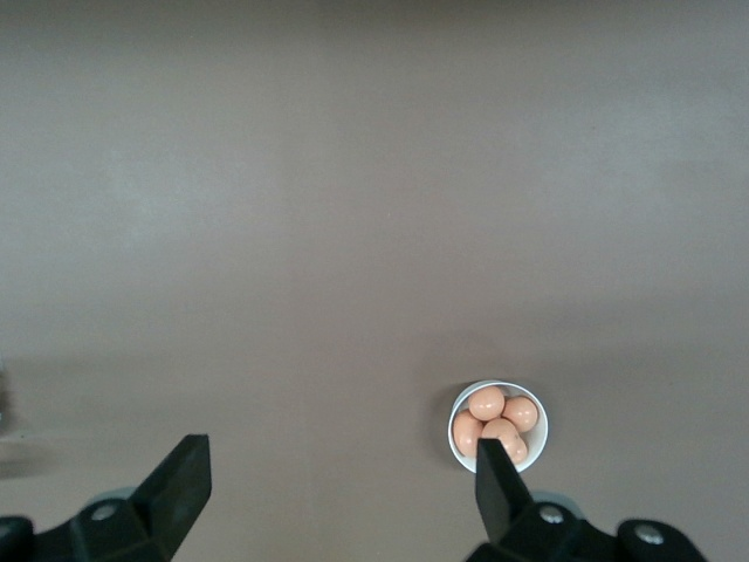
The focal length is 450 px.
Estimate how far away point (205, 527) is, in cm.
59.1
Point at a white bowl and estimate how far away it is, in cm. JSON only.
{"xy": [534, 438], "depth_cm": 53.5}
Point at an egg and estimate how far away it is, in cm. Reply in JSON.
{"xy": [487, 401], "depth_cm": 51.9}
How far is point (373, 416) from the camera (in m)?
0.573
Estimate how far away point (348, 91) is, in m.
0.527
